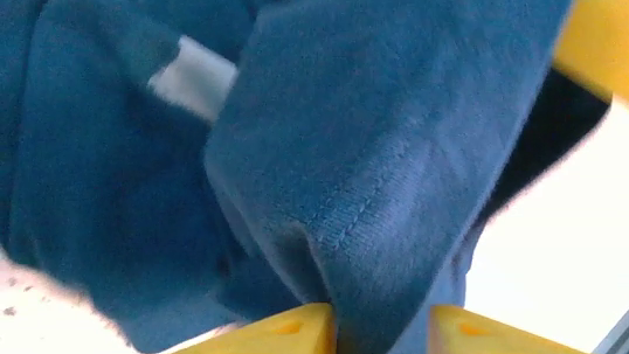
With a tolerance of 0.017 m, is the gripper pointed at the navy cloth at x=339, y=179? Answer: no
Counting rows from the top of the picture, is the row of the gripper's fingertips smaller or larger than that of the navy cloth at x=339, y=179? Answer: larger
